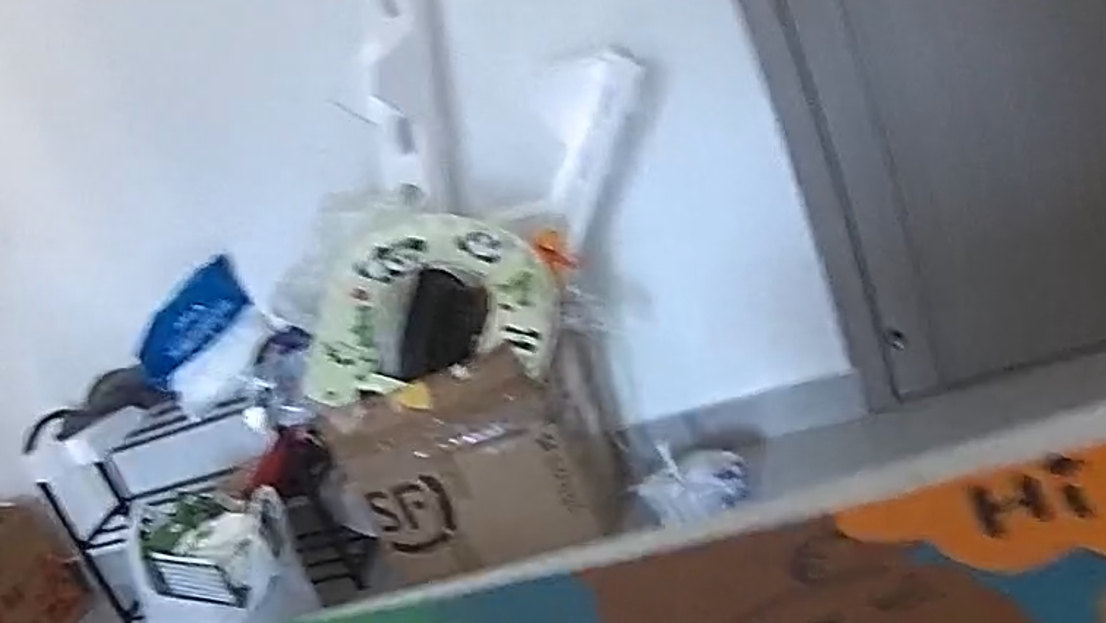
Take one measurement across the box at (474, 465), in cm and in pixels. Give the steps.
Actual size ≈ 43.4 cm
Edge pixels: (359, 502), (601, 426)
Size in pixels = sqrt((601 - 359)^2 + (502 - 426)^2) = 254 px
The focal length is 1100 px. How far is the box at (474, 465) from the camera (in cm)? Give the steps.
Distance = focal length * actual size / size in pixels = 1100 * 43.4 / 254 = 188.0 cm
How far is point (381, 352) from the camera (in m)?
1.731
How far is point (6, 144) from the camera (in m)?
2.081
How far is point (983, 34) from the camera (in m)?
1.585
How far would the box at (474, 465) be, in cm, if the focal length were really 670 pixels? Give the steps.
Distance = focal length * actual size / size in pixels = 670 * 43.4 / 254 = 114.5 cm
